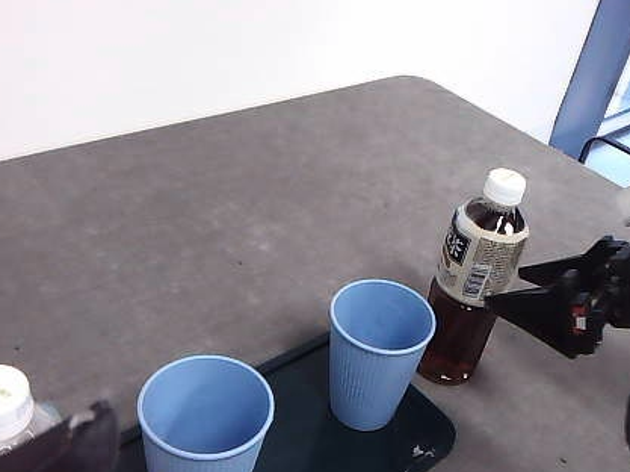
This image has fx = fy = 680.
- Which side of the image centre has room free of the bottle at [488, 232], left or right?
a) left
b) right
- a
- Drag the bottle at [488, 232] horizontally toward the nearest side edge of the frame. Which of its sides is at the front, left or right?
a) right
b) left
- a
